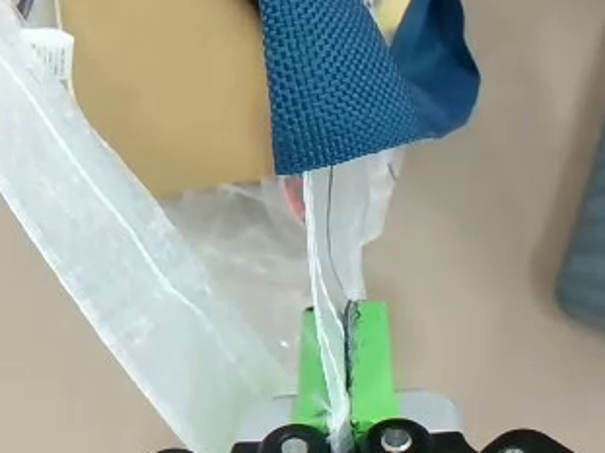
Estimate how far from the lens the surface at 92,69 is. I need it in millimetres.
roughly 306 mm
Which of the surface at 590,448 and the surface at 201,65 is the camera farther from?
the surface at 590,448
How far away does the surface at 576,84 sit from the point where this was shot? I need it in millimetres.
roughly 399 mm
